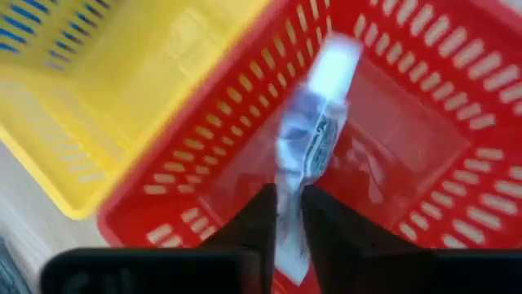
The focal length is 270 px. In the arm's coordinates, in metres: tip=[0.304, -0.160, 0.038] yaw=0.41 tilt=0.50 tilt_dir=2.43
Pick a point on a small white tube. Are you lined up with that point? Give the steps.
Small white tube: at (310, 130)
Going straight down, the gripper lands at: (288, 194)
Error right in the picture ~ 0.009 m
Error up in the picture ~ 0.026 m
Picture right, in the arm's axes = (cos(yaw), sin(yaw)) = (cos(0.41), sin(0.41)) = (0.917, 0.399)
Picture up, in the arm's axes = (-sin(yaw), cos(yaw)) = (-0.399, 0.917)
Move = error right * picture right + error up * picture up = 0.009 * (0.917, 0.399) + 0.026 * (-0.399, 0.917) = (-0.002, 0.027) m
Target = tip + move = (0.304, -0.160) + (-0.002, 0.027) = (0.302, -0.133) m
Length of the move = sqrt((-0.002)**2 + 0.027**2) = 0.027 m
Lined up (within 0.02 m)? 0.027 >= 0.02, so no
